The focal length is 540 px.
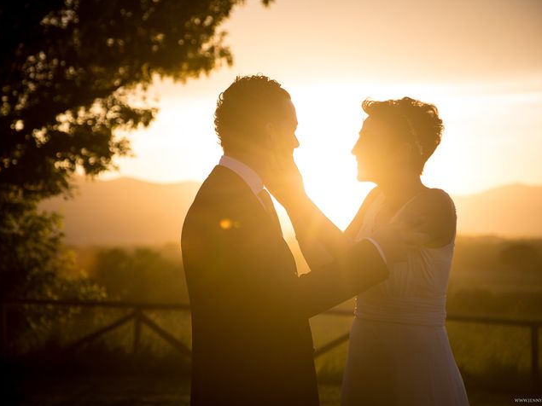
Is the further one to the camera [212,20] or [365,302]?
[212,20]

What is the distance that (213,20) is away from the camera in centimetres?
1335

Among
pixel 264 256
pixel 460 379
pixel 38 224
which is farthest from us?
pixel 38 224

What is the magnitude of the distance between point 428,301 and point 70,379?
28.6 ft

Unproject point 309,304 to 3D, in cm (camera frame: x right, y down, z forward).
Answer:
(16, 41, 216)

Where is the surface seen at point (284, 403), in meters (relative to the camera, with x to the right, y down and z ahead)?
(0.06, 0.83, 2.22)

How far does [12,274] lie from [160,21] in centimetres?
733

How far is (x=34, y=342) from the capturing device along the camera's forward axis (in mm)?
11574

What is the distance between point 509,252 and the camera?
182 feet

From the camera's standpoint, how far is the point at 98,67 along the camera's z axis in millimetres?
13067

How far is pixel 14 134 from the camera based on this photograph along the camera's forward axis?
1214 centimetres

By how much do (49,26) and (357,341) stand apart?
11.3 m

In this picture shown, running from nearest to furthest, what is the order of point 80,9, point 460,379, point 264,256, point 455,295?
point 264,256, point 460,379, point 80,9, point 455,295

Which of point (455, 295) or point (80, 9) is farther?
point (455, 295)

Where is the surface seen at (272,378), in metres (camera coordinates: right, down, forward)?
(0.01, 0.73, 2.21)

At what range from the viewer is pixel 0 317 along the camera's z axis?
1093cm

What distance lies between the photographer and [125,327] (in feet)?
41.4

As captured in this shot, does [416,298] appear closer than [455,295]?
Yes

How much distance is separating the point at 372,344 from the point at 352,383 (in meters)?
0.31

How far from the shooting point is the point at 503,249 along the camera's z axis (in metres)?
58.6

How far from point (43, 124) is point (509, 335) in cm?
1132

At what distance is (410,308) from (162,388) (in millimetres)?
7410

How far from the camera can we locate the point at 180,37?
13.2 m
